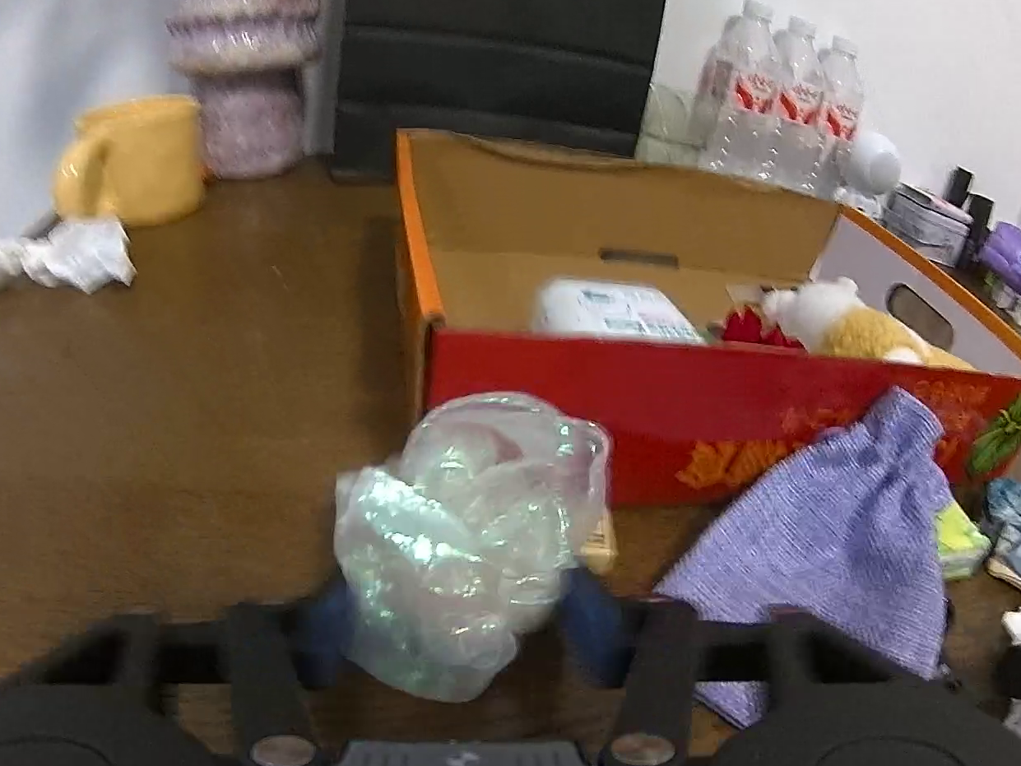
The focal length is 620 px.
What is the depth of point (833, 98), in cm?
51.8
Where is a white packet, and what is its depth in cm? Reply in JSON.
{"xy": [612, 309], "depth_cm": 23.2}
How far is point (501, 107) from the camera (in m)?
0.451
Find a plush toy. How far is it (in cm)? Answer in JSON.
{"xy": [856, 330], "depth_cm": 23.8}
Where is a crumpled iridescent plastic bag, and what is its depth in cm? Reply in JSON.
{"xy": [468, 537], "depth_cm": 12.8}
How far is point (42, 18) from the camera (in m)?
0.406
